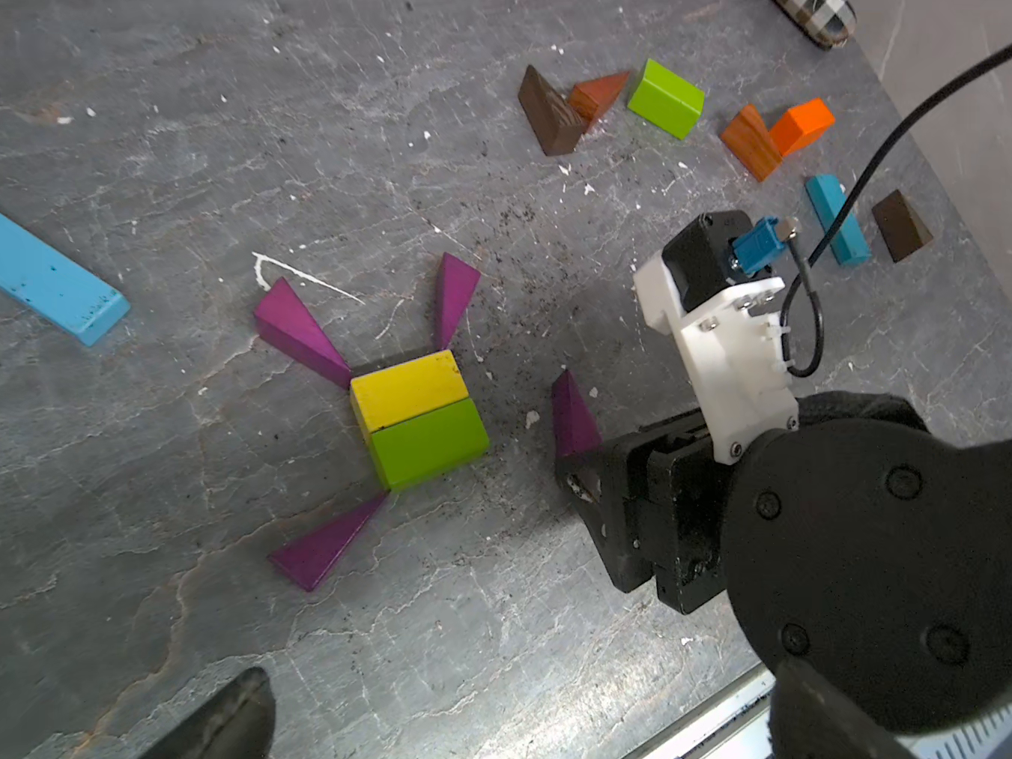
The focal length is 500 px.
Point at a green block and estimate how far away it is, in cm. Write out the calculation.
Location: (667, 100)
Endpoints: (640, 84), (697, 119)
Apparent span = √((697 − 640)² + (119 − 84)²) = 67 px
Physical span ≈ 5.8 cm
Distance = focal length × physical span / apparent span = 500 × 5.8 / 67 = 43.3 cm
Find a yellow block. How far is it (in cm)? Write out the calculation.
Location: (416, 386)
Endpoints: (354, 411), (457, 368)
Apparent span = √((457 − 354)² + (411 − 368)²) = 112 px
Physical span ≈ 6.0 cm
Distance = focal length × physical span / apparent span = 500 × 6.0 / 112 = 26.8 cm
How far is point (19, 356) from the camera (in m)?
0.249
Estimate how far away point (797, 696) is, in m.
0.086
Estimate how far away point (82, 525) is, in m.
0.237
